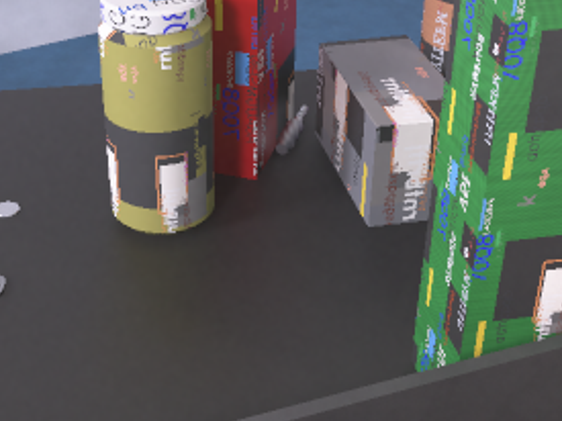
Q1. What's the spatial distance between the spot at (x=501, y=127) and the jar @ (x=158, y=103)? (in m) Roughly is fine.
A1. roughly 0.23 m

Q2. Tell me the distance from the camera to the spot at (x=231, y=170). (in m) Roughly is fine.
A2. 0.70 m or so.

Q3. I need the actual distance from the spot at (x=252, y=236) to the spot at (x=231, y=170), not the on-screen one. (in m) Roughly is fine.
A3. 0.07 m

